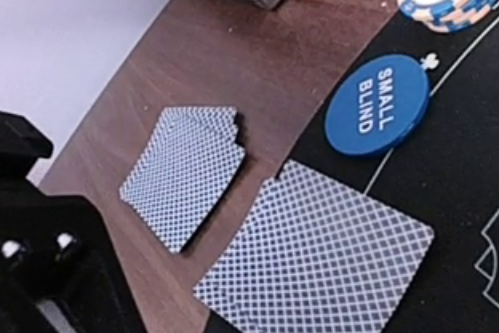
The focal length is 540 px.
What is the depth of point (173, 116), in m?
0.34
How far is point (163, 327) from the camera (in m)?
0.25
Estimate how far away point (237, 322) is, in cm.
20.6
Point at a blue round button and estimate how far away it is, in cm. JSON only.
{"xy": [378, 106], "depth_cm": 20.7}
